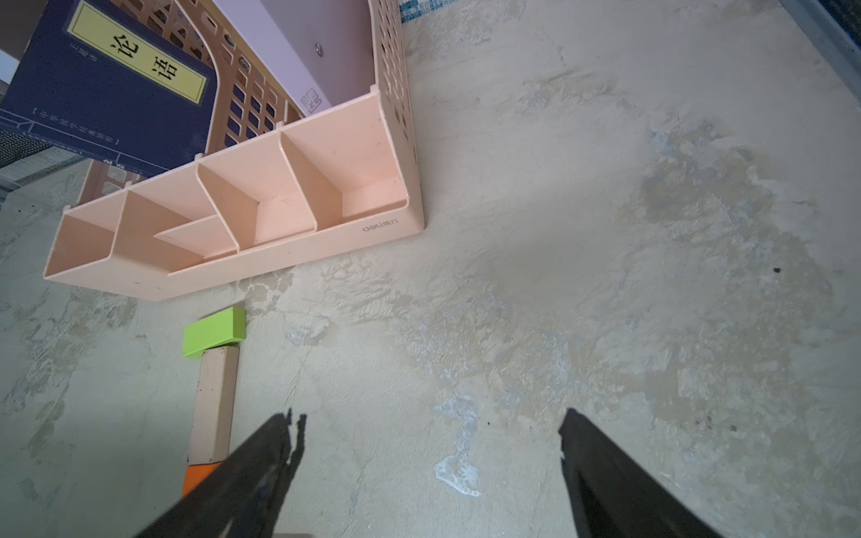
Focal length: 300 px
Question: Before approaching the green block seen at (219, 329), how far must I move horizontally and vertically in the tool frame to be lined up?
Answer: Shift 20.1 cm left and 9.2 cm down.

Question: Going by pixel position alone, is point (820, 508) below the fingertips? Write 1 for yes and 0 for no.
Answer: 1.

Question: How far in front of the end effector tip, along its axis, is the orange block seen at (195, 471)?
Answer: 9.1 cm ahead.

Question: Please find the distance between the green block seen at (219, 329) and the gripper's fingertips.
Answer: That's about 28.0 cm.

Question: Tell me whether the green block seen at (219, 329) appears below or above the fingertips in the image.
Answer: In the image, the green block seen at (219, 329) is above the fingertips.

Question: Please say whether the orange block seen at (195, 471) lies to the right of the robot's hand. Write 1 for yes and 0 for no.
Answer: 0

